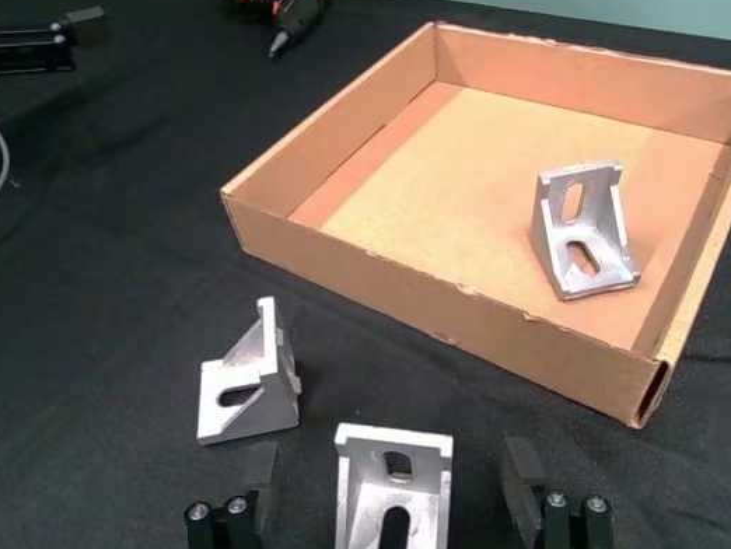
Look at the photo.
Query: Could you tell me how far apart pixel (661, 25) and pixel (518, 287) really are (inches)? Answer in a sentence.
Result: In the real scene, pixel (661, 25) and pixel (518, 287) are separated by 22.7 inches, point to point.
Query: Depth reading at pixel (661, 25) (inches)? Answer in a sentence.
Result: Looking through the camera, pixel (661, 25) is about 25.8 inches away.
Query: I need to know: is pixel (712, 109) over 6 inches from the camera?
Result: Yes
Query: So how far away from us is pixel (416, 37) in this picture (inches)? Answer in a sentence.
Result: The distance between the camera and pixel (416, 37) comes out to 13.8 inches.
